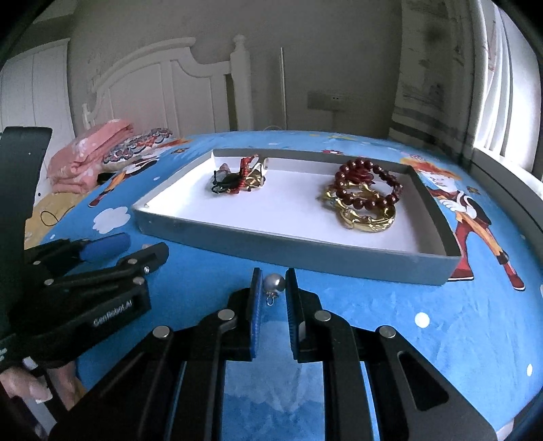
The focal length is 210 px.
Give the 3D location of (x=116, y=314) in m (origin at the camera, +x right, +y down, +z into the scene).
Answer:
(-0.080, 0.046, 0.077)

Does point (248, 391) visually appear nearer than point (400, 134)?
Yes

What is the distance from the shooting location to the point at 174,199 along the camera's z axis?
237 millimetres

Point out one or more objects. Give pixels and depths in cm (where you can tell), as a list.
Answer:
- pearl earring (274, 284): 11.2 cm
- bed (441, 322)
- tray (305, 251): 13.7 cm

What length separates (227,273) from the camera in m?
0.152

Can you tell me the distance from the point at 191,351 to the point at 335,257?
0.344ft

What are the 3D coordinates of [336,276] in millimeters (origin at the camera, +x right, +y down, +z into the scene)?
(46, 38, 144)

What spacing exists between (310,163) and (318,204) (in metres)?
0.084

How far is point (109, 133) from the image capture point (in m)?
0.869

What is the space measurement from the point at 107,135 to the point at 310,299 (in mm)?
1374

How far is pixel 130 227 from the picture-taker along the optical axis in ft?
0.681

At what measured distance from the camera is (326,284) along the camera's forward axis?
140 mm

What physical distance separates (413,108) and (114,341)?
84.0cm

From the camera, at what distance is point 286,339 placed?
0.110m

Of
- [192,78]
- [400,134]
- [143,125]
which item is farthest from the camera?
[143,125]

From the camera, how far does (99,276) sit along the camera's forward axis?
0.084 metres

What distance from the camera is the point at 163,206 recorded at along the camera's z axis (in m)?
0.222

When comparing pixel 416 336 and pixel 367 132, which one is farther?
pixel 367 132
